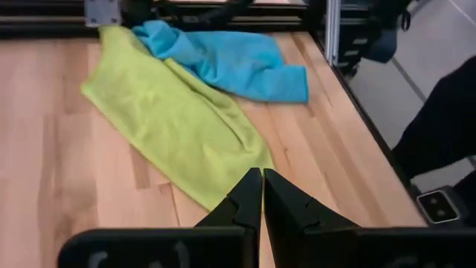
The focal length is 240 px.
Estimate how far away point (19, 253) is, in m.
0.246
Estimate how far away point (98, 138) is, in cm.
32.3
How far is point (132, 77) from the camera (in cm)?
36.6
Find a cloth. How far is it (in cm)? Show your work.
Location: (182, 122)
Edge pixels: (138, 150), (201, 81)
Size in the image = sqrt((201 - 138)^2 + (150 - 81)^2) = 93 px
Actual size: about 13.9 cm
Distance from the camera = focal length * actual size / size in the image = 240 * 13.9 / 93 = 35.9 cm
